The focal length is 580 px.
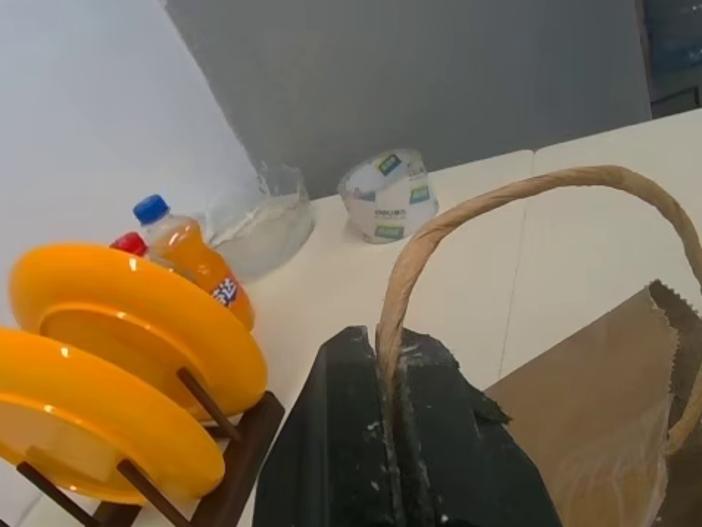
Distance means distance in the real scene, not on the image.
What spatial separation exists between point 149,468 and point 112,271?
0.114 meters

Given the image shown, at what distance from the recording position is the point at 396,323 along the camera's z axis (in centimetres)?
8.4

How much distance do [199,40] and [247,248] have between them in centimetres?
31.7

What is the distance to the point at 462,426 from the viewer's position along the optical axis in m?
0.067

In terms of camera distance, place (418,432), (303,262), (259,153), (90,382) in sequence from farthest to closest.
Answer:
1. (259,153)
2. (303,262)
3. (90,382)
4. (418,432)

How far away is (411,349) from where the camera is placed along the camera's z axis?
8.0 cm

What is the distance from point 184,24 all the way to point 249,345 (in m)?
0.549

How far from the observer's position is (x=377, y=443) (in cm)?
6.3

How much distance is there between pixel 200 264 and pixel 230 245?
111 mm

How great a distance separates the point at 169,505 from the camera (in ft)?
1.104

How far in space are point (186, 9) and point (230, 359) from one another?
1.816ft

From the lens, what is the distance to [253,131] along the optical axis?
817mm

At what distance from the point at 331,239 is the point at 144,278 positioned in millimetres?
332

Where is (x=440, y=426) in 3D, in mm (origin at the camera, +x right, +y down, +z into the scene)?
(10, 19, 66)

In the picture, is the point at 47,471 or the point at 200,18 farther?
the point at 200,18

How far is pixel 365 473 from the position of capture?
6.0cm

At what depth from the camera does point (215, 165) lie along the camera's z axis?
775 mm

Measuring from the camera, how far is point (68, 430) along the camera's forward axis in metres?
0.297

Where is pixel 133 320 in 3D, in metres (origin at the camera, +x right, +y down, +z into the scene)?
(-0.128, 0.034, 0.337)

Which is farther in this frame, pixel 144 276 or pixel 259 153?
pixel 259 153

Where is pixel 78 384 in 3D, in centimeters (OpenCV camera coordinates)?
(-13.4, 6.0, 27.8)

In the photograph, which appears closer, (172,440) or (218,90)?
(172,440)

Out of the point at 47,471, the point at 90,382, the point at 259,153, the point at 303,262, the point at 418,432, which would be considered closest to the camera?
the point at 418,432
